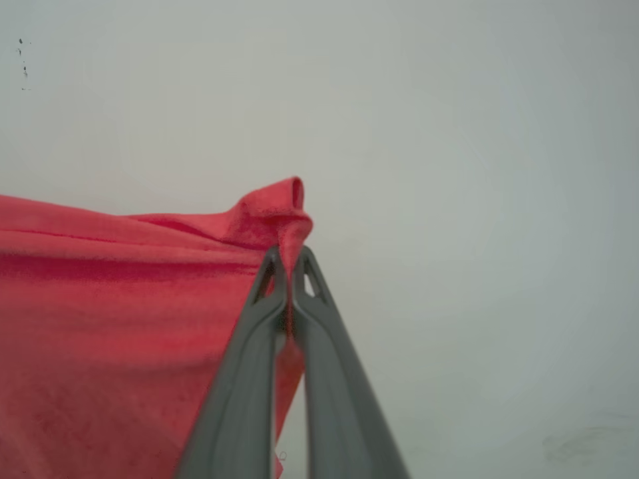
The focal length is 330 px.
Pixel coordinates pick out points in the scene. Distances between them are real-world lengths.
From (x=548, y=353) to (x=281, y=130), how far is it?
0.404 metres

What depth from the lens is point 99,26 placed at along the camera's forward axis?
31.9 centimetres

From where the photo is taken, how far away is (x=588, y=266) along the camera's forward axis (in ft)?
1.209

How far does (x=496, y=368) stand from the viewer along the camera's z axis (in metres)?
0.410

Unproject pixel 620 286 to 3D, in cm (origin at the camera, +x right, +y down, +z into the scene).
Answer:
(32.8, 5.1, 37.5)

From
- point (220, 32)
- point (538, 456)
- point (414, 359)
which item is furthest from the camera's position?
point (538, 456)

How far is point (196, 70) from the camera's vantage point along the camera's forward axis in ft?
1.142

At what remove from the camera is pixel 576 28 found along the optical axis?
35.0 cm

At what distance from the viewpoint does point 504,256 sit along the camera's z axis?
0.365 meters

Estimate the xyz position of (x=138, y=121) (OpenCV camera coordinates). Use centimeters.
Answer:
(-20.8, -13.7, 35.0)

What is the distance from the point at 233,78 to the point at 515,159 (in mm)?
320

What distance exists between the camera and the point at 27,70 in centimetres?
31.3

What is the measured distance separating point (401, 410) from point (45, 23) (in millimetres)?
618

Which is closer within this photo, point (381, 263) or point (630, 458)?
point (381, 263)

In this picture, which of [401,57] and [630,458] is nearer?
[401,57]

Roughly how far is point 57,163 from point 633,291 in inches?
26.11

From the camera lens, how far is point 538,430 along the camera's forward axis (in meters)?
0.444
